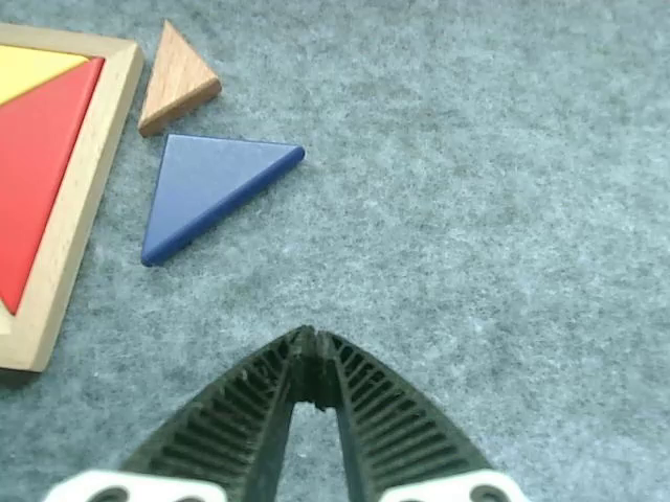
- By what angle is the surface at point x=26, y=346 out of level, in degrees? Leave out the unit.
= 1
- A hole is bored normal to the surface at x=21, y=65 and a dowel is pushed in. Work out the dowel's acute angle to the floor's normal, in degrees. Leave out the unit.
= 1
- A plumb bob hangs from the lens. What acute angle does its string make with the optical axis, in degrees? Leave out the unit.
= 19
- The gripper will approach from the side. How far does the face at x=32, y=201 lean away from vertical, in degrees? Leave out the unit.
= 88
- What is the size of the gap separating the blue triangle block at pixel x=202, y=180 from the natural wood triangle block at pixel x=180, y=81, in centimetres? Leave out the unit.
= 0.9
